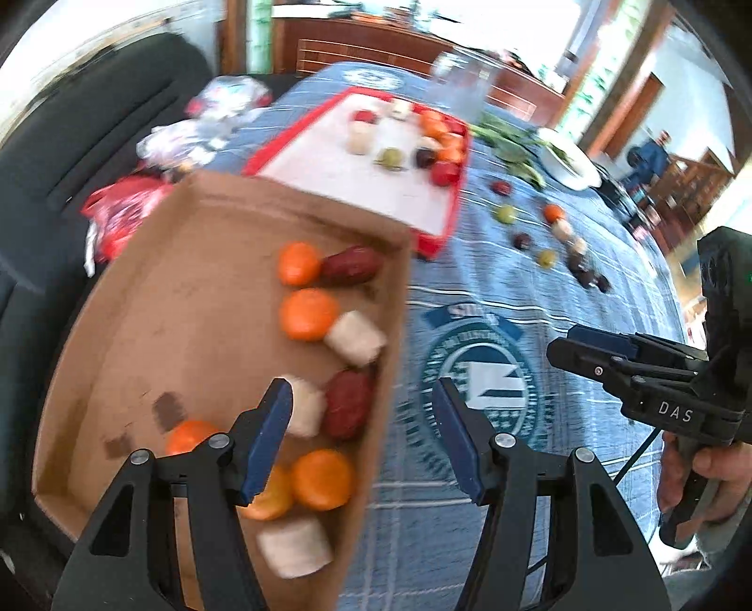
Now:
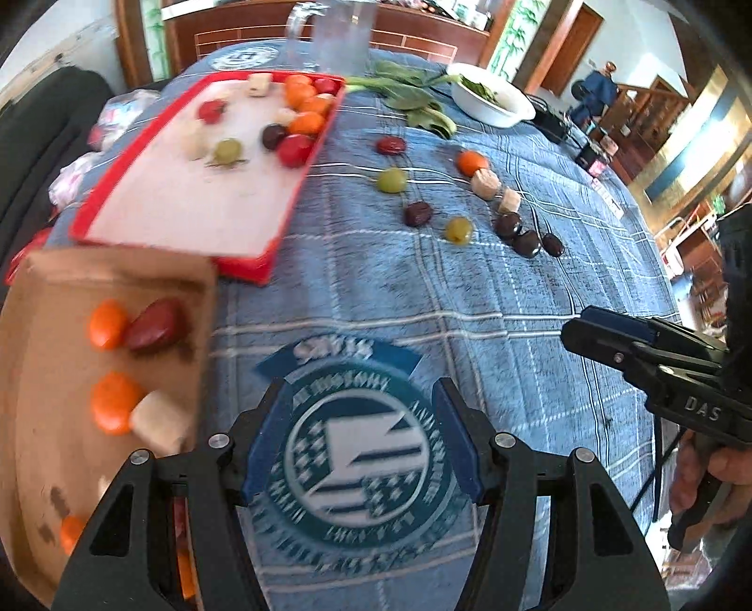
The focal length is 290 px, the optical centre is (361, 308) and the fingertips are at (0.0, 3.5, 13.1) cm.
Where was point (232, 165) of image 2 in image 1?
[392, 169]
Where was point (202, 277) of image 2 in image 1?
[400, 239]
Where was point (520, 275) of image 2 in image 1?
[581, 299]
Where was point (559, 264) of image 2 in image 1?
[606, 298]
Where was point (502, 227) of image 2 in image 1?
[571, 263]
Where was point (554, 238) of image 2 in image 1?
[604, 279]
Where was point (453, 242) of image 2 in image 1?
[542, 266]
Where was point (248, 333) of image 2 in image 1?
[417, 290]
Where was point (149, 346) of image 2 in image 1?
[351, 278]
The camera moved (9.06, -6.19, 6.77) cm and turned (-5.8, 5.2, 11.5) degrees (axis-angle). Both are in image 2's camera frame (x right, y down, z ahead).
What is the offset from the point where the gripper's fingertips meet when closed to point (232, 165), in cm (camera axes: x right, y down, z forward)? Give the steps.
Match in image 1: (392, 169)
Lens distortion: too large to triangulate
Estimated depth ≈ 22.5 cm
Right of the camera ≈ -11.9 cm
Down from the camera ≈ -13.2 cm
Offset = (right, down, depth) - fingertips = (-11.9, -13.2, 22.5) - (0.0, 3.5, 13.1) = (-11.9, -16.7, 9.4) cm
Is that point where the fingertips would close? no
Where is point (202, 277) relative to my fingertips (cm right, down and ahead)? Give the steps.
Match in image 1: (400, 239)
Lens distortion: too large to triangulate
Estimated depth ≈ 15.6 cm
Right of the camera ≈ -9.6 cm
Down from the camera ≈ -1.9 cm
Offset = (right, down, depth) - fingertips = (-9.6, -1.9, 15.6) - (0.0, 3.5, 13.1) = (-9.6, -5.4, 2.5) cm
Is that point where the fingertips would close? no
